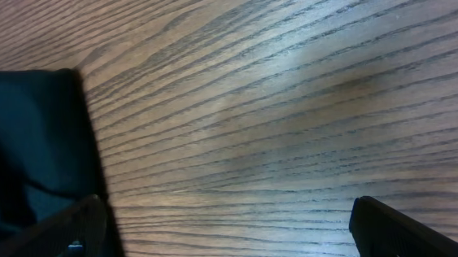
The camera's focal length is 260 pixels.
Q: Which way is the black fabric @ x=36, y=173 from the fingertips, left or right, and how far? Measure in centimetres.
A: Looks like 14.7 centimetres left.
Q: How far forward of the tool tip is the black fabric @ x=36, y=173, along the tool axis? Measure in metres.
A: It's 0.090 metres.
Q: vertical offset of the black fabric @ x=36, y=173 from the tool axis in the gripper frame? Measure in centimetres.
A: Move 5.4 centimetres down.
